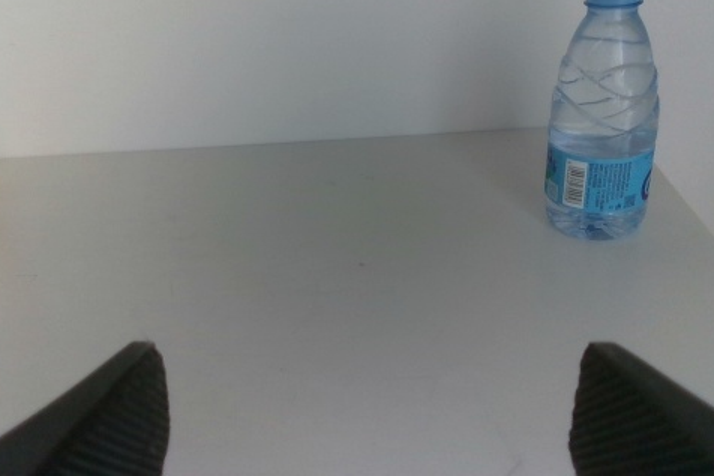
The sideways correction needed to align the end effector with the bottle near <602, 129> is 152 mm to the right.
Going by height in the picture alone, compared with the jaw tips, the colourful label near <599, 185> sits higher.
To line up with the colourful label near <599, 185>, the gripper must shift right.
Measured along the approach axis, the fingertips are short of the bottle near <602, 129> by 301 mm.
